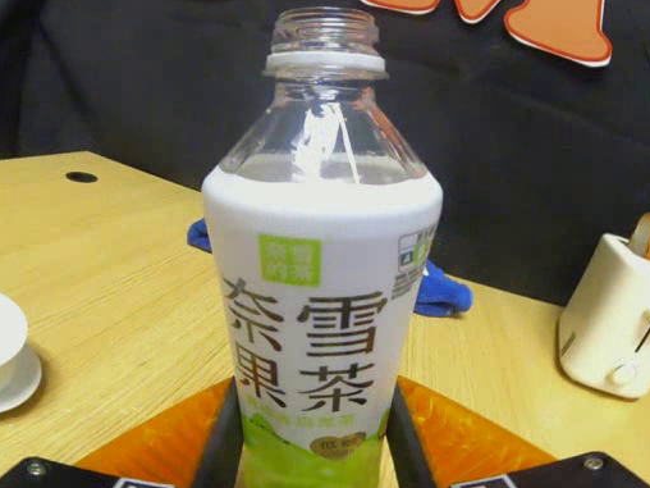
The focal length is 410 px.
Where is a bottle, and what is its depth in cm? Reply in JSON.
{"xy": [320, 188], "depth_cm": 7.9}
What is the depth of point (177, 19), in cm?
64.6
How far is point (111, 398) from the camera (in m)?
0.22
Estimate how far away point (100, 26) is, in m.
0.73
